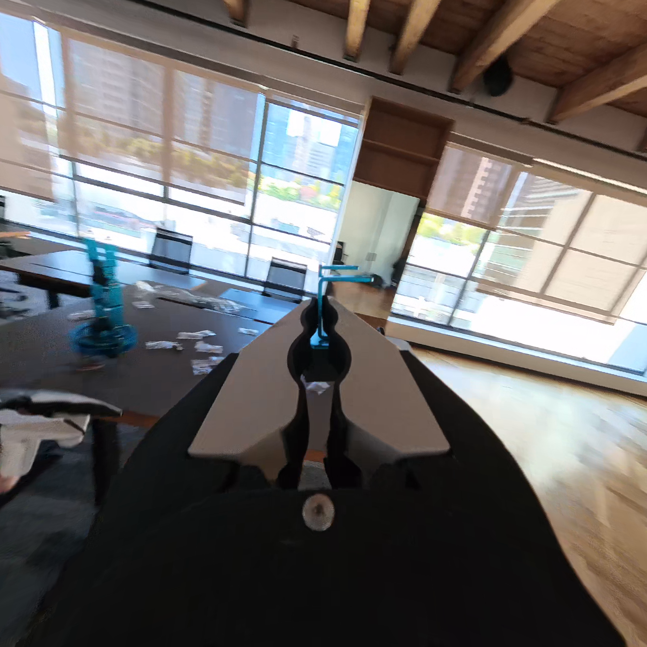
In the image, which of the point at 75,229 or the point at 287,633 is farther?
the point at 75,229

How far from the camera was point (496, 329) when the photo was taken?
4.498 meters

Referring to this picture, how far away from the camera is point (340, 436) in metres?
0.076

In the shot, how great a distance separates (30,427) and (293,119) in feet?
13.673

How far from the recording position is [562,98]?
9.930ft

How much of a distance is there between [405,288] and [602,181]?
2789 mm

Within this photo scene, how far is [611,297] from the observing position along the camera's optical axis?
4222mm

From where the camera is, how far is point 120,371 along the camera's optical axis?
0.625 m

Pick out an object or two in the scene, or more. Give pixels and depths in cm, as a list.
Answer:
- blue mechanical assembly [103, 311]: 63.0 cm
- blue metal bracket [331, 280]: 13.7 cm

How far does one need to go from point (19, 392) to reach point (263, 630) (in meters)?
0.466

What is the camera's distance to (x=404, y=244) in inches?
133.83

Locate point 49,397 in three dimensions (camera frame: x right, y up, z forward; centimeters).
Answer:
(-32.9, -8.9, 32.6)

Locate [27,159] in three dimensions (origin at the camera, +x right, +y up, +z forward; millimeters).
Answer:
(-3856, 2138, 3539)

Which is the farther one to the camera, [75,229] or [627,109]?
[75,229]

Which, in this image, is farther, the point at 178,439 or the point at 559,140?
the point at 559,140

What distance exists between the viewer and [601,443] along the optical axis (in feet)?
9.610

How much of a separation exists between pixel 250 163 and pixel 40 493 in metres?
3.794

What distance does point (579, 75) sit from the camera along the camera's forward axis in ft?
9.215
